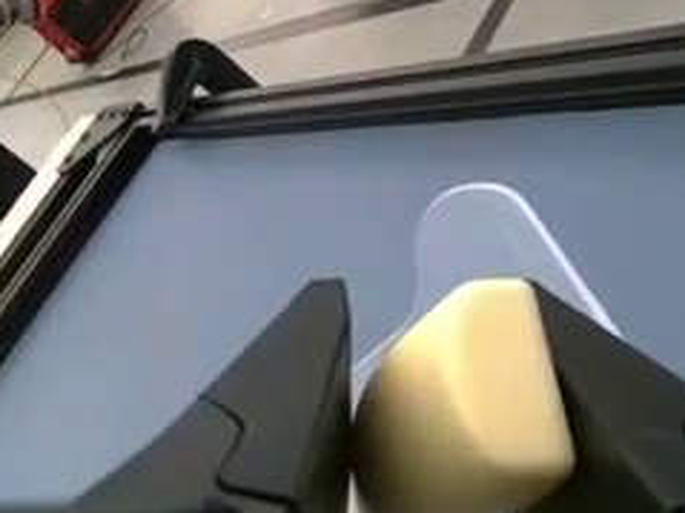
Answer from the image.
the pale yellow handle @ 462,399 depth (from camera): 3 inches
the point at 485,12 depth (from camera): 85 inches
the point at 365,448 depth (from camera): 4 inches
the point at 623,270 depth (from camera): 11 inches
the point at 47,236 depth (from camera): 23 inches
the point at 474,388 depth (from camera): 3 inches
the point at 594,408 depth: 3 inches
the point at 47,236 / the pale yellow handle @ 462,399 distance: 22 inches
